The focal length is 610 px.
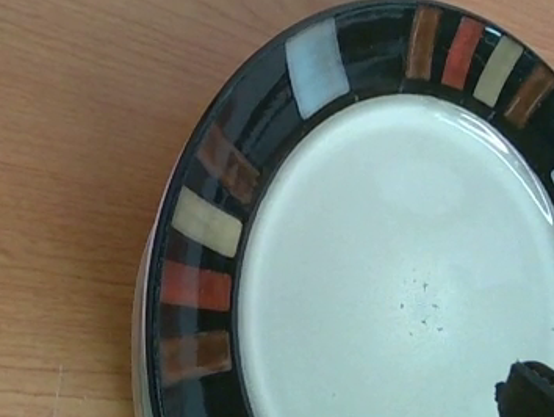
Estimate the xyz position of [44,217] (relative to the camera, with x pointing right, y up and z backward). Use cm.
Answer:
(-7.8, -0.3, -19.9)

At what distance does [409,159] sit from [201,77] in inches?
3.36

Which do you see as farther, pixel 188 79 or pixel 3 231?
pixel 188 79

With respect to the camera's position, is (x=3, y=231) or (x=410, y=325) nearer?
(x=3, y=231)

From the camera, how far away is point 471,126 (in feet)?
0.81

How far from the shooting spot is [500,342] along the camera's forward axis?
248mm

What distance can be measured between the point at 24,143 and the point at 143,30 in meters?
0.06

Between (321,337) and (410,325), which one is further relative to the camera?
(410,325)

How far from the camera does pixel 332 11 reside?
0.20 metres

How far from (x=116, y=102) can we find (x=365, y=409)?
0.450 feet

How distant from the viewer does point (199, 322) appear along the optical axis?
0.17 m

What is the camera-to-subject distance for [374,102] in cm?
22.1

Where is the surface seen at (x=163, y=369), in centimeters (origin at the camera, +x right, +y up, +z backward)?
(-3.0, -4.2, -16.1)

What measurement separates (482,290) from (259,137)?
0.12m

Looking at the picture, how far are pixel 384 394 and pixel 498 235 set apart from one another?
0.270ft

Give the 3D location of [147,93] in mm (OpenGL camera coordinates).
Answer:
(-48, 43, -224)

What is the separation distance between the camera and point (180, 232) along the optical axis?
0.551 feet

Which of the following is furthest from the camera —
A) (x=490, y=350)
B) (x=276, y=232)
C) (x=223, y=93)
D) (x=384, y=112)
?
(x=490, y=350)

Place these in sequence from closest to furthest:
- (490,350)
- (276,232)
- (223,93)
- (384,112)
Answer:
(223,93), (276,232), (384,112), (490,350)

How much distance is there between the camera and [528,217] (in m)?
0.26

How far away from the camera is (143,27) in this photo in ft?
0.74

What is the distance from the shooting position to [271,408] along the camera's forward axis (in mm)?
190

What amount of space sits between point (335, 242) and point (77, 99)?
0.10 metres
